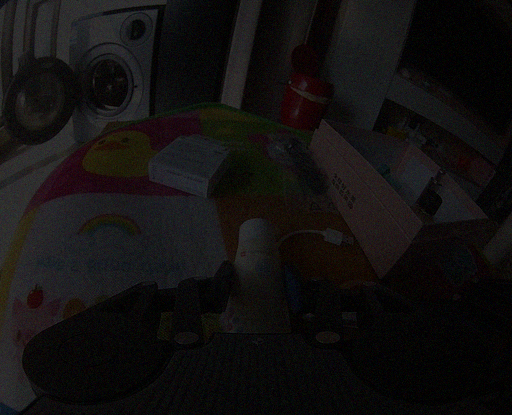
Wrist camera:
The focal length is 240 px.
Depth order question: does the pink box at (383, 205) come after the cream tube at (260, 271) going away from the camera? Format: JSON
{"result": true}
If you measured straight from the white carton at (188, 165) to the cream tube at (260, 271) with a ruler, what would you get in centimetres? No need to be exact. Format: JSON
{"result_cm": 14}
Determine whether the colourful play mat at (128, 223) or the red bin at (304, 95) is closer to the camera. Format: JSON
{"result": "colourful play mat"}
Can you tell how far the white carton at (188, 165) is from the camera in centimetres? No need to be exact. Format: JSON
{"result_cm": 22}
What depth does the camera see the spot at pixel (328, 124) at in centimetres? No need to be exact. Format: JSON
{"result_cm": 30}
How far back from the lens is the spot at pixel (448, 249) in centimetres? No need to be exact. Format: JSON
{"result_cm": 21}
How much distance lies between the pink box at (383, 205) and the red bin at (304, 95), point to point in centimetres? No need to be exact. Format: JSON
{"result_cm": 104}
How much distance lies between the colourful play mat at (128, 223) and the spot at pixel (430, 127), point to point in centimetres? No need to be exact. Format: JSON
{"result_cm": 252}
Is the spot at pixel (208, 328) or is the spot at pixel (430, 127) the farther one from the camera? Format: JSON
{"result": "spot at pixel (430, 127)"}
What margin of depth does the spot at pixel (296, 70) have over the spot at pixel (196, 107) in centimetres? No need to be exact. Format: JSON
{"result_cm": 75}
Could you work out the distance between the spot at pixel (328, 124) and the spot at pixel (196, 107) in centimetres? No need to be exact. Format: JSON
{"result_cm": 24}
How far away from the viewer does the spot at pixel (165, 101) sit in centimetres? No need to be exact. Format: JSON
{"result_cm": 109}
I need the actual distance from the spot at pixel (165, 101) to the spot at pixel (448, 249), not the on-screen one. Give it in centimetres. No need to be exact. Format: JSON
{"result_cm": 129}
